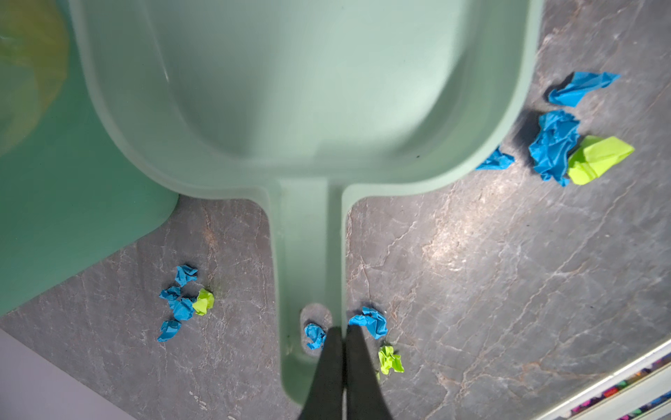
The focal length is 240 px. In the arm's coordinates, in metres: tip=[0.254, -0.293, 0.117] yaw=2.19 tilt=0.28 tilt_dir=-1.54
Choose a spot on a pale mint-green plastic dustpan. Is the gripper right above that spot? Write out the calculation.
Pale mint-green plastic dustpan: at (299, 105)
Where the gripper would land: (366, 231)
Gap right in the image ≈ -0.023 m
Gap up in the image ≈ 0.084 m
Image right, in the arm's axes = (cos(yaw), sin(yaw)) = (cos(2.19), sin(2.19)) = (-0.580, 0.814)
Image up, in the arm's axes = (-sin(yaw), cos(yaw)) = (-0.814, -0.580)
Move = gap right * image right + gap up * image up = -0.023 * (-0.580, 0.814) + 0.084 * (-0.814, -0.580) = (-0.055, -0.067) m
Goal = tip + move = (0.254, -0.293) + (-0.055, -0.067) = (0.199, -0.360) m
Length of the move = sqrt((-0.055)^2 + (-0.067)^2) = 0.087 m
Lined up (within 0.02 m)? 0.087 >= 0.02, so no
